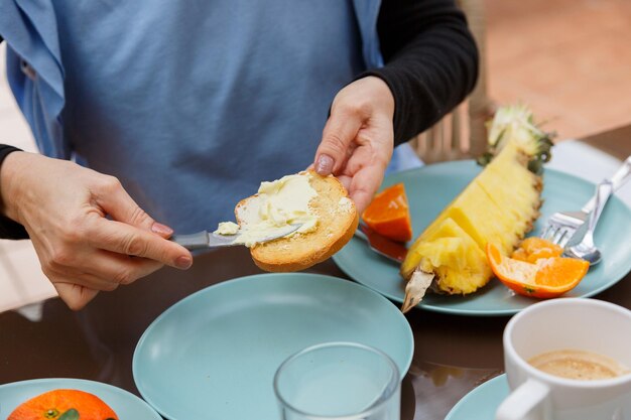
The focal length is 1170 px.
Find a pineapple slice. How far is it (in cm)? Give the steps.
Pixel: (481, 214)
Edge pixels: (406, 310), (537, 129)
Span in the image = √((537 - 406)² + (310 - 129)²) = 223 px
Actual span ≈ 18.9 cm
Distance = focal length × actual span / span in the image = 1170 × 18.9 / 223 = 99.2 cm
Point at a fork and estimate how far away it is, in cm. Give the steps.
Pixel: (577, 219)
Edge pixels: (546, 239), (630, 167)
Span in the image = √((630 - 546)² + (239 - 167)²) = 111 px
Actual span ≈ 9.4 cm
Distance = focal length × actual span / span in the image = 1170 × 9.4 / 111 = 99.1 cm
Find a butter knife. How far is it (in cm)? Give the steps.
Pixel: (225, 239)
Edge pixels: (171, 240), (301, 225)
Span in the image = √((301 - 171)² + (240 - 225)²) = 131 px
Actual span ≈ 10.0 cm
Distance = focal length × actual span / span in the image = 1170 × 10.0 / 131 = 89.3 cm
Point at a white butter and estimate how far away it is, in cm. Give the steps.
Pixel: (277, 208)
Edge pixels: (236, 240), (312, 188)
Span in the image = √((312 - 236)² + (240 - 188)²) = 92 px
Actual span ≈ 7.4 cm
Distance = focal length × actual span / span in the image = 1170 × 7.4 / 92 = 94.1 cm
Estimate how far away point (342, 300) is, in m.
0.938
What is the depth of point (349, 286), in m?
0.939
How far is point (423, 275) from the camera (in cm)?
91.1
